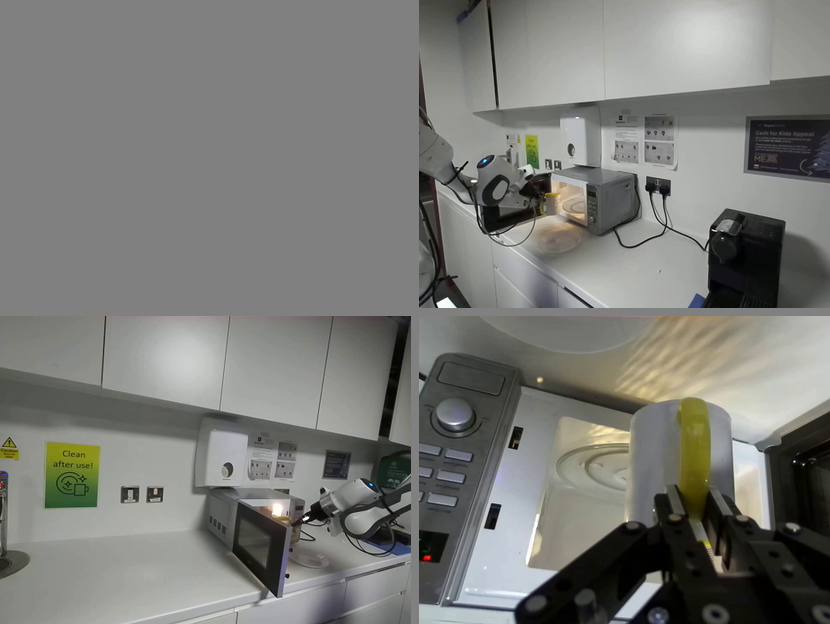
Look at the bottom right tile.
From the viewpoint of this photo, the spot at (x=689, y=575) is 8 cm away.
The z-distance from the camera to the mug at (x=653, y=457) is 18 cm.
The nearer to the camera, of the spot at (x=796, y=521) and the spot at (x=570, y=601), is the spot at (x=570, y=601).
Of the pair the spot at (x=703, y=416) and the spot at (x=802, y=471), the one farther out is the spot at (x=802, y=471).
The estimated depth of the spot at (x=655, y=469) from the camera is 18 cm.
The depth of the spot at (x=722, y=509) is 14 cm.
